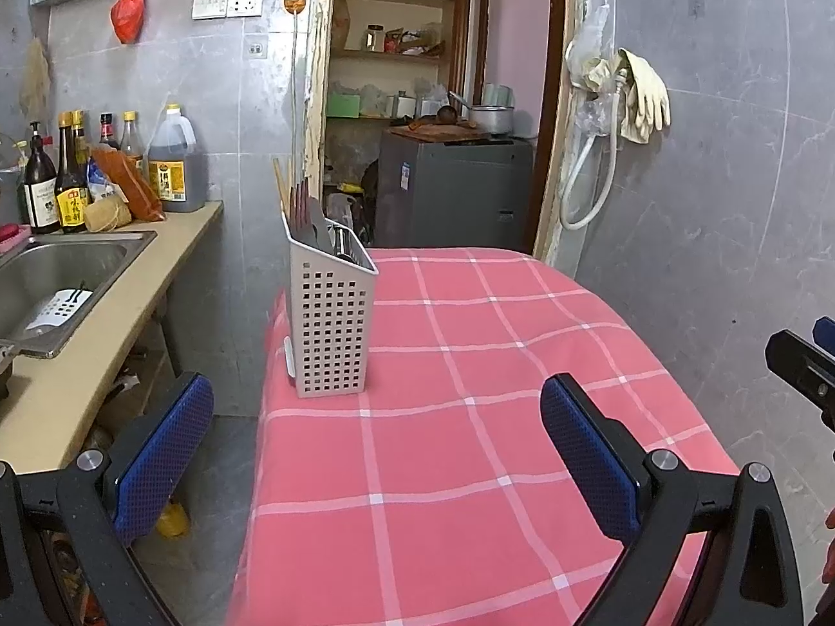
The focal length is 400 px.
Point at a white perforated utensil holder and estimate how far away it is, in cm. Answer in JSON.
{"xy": [331, 291], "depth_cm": 32.6}
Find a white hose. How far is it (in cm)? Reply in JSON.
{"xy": [564, 204], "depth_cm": 104.8}
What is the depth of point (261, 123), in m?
0.88
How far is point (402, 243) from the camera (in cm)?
154.3
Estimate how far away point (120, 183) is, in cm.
67.9
